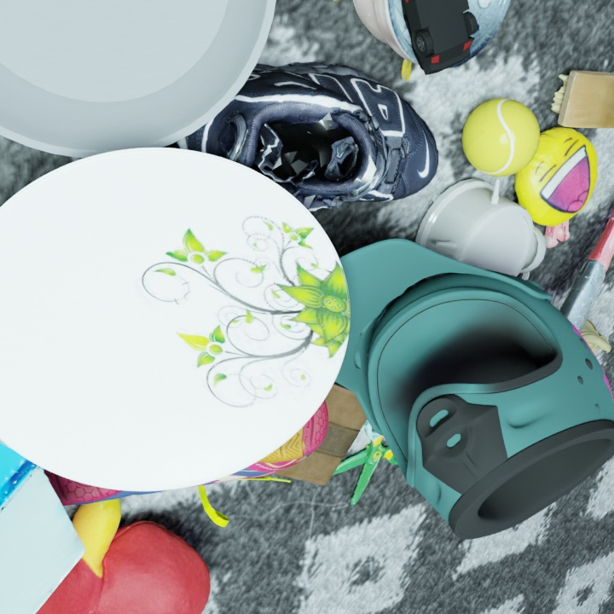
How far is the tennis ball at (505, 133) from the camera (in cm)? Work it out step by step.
Opposite edges: (499, 98), (499, 176)
True size across the view ≈ 6.7 cm
Size in the image = 176 - 98 = 78 px
Focal length ≈ 780 px
Depth = focal length · true size / size in the image = 780 · 6.7 / 78 = 67.0 cm
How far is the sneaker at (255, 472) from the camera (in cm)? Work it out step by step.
Opposite edges: (59, 499), (327, 431)
True size across the view ≈ 20.7 cm
Size in the image = √((327 - 59)² + (499 - 431)²) = 276 px
Depth = focal length · true size / size in the image = 780 · 20.7 / 276 = 58.5 cm
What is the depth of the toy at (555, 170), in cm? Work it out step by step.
Opposite edges: (555, 126), (555, 226)
True size across the view ≈ 9.5 cm
Size in the image = 226 - 126 = 100 px
Depth = focal length · true size / size in the image = 780 · 9.5 / 100 = 74.1 cm
